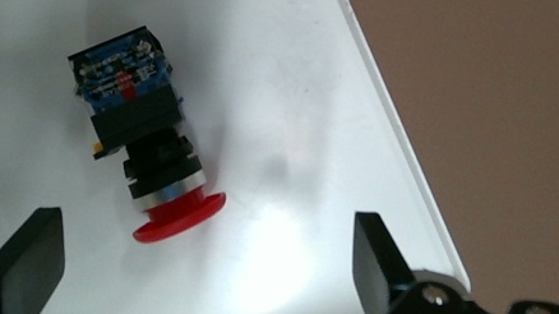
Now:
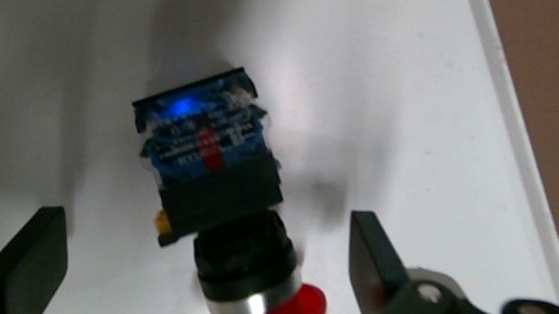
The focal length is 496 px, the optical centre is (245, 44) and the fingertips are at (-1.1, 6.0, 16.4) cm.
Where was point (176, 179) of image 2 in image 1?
[102, 108]
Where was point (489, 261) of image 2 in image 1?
[363, 170]
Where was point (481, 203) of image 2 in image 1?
[352, 125]
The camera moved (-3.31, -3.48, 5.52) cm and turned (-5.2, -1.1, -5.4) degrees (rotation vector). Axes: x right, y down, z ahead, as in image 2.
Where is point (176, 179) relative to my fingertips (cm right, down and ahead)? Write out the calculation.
In image 1: (102, 108)
Lens distortion: small
With the camera's turn undone = (102, 108) rotated by (5.2, 1.1, 5.4) degrees = (110, 49)
Shift in y = 49 − 179 = -130 px
Pixels from centre = 49 − 44 = 5 px
Depth = (focal length × move down − pixels from centre × move ahead) / shift = (496 × (-3.48) − 5 × 5.52) / (-130) = (-1726.08 − 27.6) / (-130) = -1753.68 / (-130) = 13.5 cm
Right of the camera = (x − centre x) × depth / focal length = (176 − 245) × 13.5 / 496 = -1.9 cm
Down from the camera = (y − centre y) × depth / focal length = (179 − 44) × 13.5 / 496 = 3.7 cm
From the fingertips = (right, down, depth) − fingertips = (-1.9, 3.7, 13.5) − (-1.1, 6.0, 16.4) = (-0.8, -2.3, -2.9) cm
If I closed now, would that point be between the fingertips? no
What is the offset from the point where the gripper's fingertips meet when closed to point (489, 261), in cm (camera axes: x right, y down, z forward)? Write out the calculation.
In image 1: (363, 170)
Lens distortion: small
With the camera's turn undone = (363, 170) rotated by (5.2, 1.1, 5.4) degrees = (361, 134)
Shift in x = 361 − 489 = -128 px
Pixels from centre = 361 − 245 = 116 px
Depth = (focal length × move right − pixels from centre × move ahead) / shift = (496 × (-3.31) − 116 × 5.52) / (-128) = (-1641.76 − 640.32) / (-128) = -2282.08 / (-128) = 17.8 cm
Right of the camera ≈ 8.9 cm
Down from the camera ≈ 7.9 cm
From the fingertips = (right, down, depth) − fingertips = (8.9, 7.9, 17.8) − (-1.1, 6.0, 16.4) = (10.0, 1.9, 1.4) cm
If I closed now, would that point be between the fingertips? no
